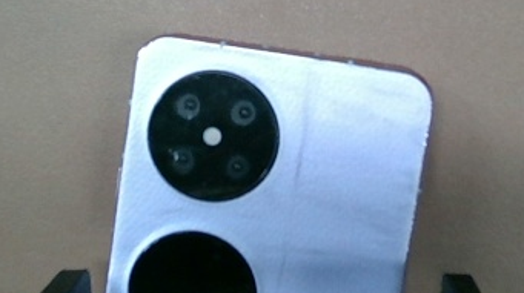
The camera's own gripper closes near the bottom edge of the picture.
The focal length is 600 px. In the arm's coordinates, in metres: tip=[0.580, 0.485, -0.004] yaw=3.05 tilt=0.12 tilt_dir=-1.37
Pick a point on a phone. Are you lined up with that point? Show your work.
Phone: at (265, 220)
Spot straight below the gripper: (271, 289)
Offset right in the picture ≈ 0.000 m
Offset up in the picture ≈ 0.022 m
Picture right, in the arm's axes = (cos(yaw), sin(yaw)) = (cos(3.05), sin(3.05)) = (-0.996, 0.091)
Picture up, in the arm's axes = (-sin(yaw), cos(yaw)) = (-0.091, -0.996)
Move = offset right · picture right + offset up · picture up = 0.000 · (-0.996, 0.091) + 0.022 · (-0.091, -0.996) = (-0.002, -0.022) m
New position = tip + move = (0.580, 0.485) + (-0.002, -0.022) = (0.578, 0.463) m
Distance to move = √((-0.002)² + (-0.022)²) = 0.022 m
Lined up (within 0.02 m)? 0.022 ≥ 0.02, so no
